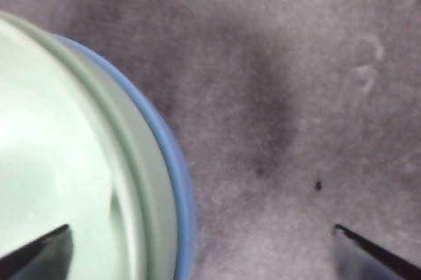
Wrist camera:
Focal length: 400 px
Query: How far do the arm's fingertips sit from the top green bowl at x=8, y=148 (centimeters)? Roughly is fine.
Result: Approximately 9 cm
